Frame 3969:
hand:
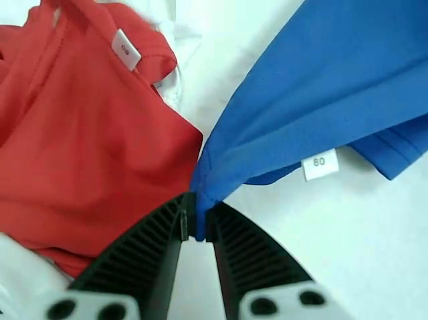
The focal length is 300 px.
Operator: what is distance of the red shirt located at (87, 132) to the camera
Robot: 0.159 metres or so.
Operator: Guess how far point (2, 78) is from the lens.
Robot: That's 0.159 metres.
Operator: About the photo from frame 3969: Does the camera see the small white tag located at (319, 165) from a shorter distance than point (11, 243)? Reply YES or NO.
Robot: YES.
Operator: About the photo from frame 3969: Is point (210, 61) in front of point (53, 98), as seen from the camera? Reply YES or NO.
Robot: NO.
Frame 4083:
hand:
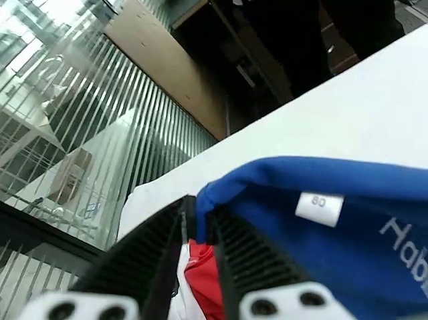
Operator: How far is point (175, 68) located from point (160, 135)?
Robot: Somewhere around 0.429 metres.
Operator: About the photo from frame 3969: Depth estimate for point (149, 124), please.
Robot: Approximately 0.157 metres.
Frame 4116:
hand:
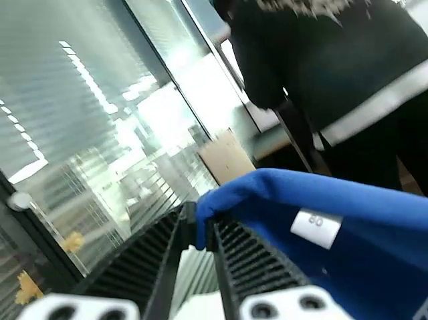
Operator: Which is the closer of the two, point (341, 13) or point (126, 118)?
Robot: Pretty sure it's point (341, 13).
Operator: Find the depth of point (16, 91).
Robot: About 0.842 metres from the camera.
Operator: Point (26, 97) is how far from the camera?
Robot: Maybe 0.863 metres.
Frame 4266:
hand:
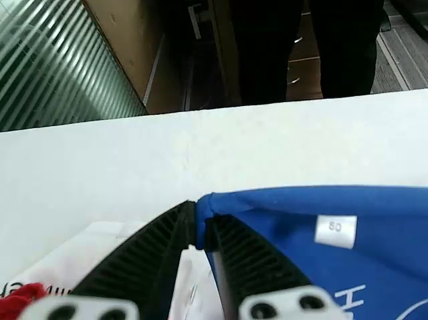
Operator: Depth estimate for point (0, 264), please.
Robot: The depth is 0.305 metres.
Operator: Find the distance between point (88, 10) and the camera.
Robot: It's 0.909 metres away.
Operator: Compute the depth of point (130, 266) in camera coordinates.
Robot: Roughly 0.089 metres from the viewpoint.
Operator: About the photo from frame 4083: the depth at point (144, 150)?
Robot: Around 1.038 metres.
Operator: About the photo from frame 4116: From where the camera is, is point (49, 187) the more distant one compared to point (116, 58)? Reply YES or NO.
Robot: NO.
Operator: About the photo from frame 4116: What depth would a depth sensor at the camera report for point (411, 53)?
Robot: Point (411, 53) sits about 0.728 metres away.
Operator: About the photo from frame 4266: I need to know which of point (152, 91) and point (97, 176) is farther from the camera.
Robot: Point (152, 91), by depth.
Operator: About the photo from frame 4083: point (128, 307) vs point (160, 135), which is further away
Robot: The more distant is point (160, 135).
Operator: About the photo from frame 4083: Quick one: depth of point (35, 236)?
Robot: 0.583 metres.
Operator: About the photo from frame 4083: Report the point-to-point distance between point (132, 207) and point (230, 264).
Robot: Straight line: 0.650 metres.
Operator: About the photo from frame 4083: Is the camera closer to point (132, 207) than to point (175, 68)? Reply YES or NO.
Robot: YES.
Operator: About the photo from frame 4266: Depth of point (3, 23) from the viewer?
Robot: 0.644 metres.
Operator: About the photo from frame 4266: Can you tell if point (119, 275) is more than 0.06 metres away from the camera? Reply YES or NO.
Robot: YES.
